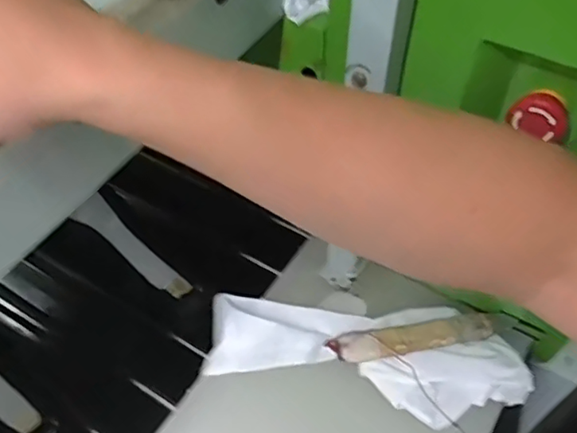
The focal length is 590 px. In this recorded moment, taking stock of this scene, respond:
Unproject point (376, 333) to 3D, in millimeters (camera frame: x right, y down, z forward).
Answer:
(80, 108, 538)

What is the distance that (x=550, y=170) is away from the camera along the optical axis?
283 millimetres

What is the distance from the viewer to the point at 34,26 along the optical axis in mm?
241

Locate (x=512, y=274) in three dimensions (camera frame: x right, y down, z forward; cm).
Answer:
(10.9, 2.9, 29.4)

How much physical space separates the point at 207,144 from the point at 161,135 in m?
0.021

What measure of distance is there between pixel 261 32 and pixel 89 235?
29.1 cm

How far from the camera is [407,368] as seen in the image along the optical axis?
520 millimetres

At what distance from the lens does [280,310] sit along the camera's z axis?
559 millimetres

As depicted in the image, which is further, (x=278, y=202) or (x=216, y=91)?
(x=278, y=202)

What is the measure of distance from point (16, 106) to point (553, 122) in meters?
0.329

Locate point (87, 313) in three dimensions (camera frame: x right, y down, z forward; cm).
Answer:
(-21.2, 10.2, 60.3)

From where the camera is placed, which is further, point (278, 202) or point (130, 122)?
point (278, 202)

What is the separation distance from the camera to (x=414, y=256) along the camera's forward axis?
30.2 cm

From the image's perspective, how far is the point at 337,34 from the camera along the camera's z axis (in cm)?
44.6

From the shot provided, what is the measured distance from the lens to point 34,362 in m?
0.565

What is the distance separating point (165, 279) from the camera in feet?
2.003

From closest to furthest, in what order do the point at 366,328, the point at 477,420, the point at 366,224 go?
the point at 366,224 < the point at 477,420 < the point at 366,328

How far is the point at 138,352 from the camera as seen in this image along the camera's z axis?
60.2 cm

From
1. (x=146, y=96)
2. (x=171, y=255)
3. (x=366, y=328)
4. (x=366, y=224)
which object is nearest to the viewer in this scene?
(x=146, y=96)

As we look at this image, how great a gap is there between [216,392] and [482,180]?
1.124ft

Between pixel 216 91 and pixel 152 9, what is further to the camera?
pixel 152 9

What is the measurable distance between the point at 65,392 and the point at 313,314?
0.846 ft

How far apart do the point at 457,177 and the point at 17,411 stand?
45.1cm
